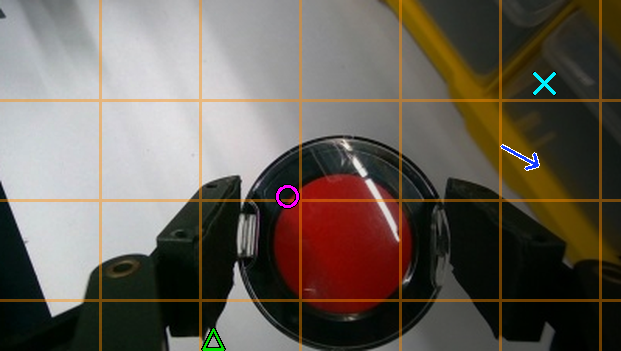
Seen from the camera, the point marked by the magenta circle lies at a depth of 9 cm.
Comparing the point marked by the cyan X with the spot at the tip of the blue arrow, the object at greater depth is the spot at the tip of the blue arrow.
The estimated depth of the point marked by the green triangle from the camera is 21 cm.
